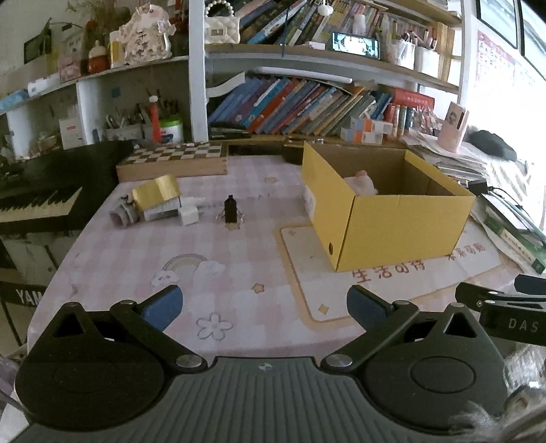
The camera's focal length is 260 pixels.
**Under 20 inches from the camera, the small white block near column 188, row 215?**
Yes

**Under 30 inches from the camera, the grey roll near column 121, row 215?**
Yes

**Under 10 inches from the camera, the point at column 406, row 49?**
No

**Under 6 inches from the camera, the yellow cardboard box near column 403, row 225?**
No

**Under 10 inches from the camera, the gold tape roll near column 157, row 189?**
No

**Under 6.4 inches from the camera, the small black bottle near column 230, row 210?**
No

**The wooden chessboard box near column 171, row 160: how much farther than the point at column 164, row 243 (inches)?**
The distance from the camera to the wooden chessboard box near column 171, row 160 minus the distance to the point at column 164, row 243 comes out to 7.0 inches.

